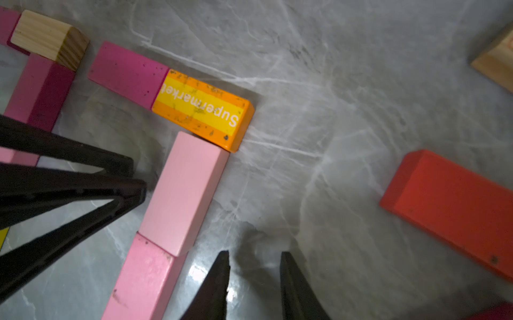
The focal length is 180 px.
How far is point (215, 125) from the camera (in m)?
0.102
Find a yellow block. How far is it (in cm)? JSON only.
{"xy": [205, 109], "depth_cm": 10.4}
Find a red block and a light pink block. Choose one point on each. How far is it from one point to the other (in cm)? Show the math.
Red block: at (437, 195), depth ≈ 7.7 cm
Light pink block: at (150, 270), depth ≈ 9.9 cm
Gap across the image ≈ 14.2 cm
Depth gap = 9.9 - 7.7 = 2.2 cm
Straight-line distance = sqrt(gap across the image^2 + depth gap^2) = sqrt(14.2^2 + 2.2^2) = 14.4 cm
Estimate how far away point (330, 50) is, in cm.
10.9
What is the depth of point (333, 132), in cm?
10.3
